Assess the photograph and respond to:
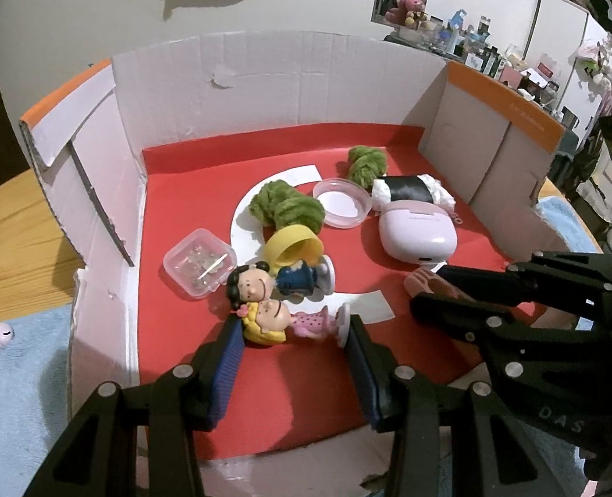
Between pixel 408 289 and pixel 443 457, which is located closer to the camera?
pixel 443 457

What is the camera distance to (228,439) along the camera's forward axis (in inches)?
3.55

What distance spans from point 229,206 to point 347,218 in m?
0.081

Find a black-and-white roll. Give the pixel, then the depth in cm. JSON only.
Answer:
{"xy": [412, 190], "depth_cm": 17.8}

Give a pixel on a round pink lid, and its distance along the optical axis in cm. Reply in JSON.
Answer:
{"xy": [342, 204], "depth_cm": 18.7}

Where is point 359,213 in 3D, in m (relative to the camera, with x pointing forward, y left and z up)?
(0.181, -0.037, 0.024)

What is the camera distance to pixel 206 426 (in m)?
0.063

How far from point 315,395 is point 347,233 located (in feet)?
0.334

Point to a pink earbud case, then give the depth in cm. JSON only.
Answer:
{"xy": [418, 239], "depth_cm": 14.5}

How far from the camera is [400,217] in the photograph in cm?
15.6

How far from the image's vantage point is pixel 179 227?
0.533ft

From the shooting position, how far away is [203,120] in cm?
17.4

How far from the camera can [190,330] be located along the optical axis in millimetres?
121

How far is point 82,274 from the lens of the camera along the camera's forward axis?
0.086 metres

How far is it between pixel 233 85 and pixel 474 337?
209 mm

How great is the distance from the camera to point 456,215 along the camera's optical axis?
195 millimetres

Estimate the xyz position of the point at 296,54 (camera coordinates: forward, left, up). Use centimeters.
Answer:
(15.9, 0.5, 14.1)

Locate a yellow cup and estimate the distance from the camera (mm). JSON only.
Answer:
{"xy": [293, 247], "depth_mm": 133}

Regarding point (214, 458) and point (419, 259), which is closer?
point (214, 458)

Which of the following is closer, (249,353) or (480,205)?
(249,353)

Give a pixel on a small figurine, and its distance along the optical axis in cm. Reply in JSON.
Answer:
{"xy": [276, 322], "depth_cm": 11.0}

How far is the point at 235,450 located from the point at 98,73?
0.673ft

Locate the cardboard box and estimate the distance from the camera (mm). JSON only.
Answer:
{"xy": [293, 94], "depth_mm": 182}
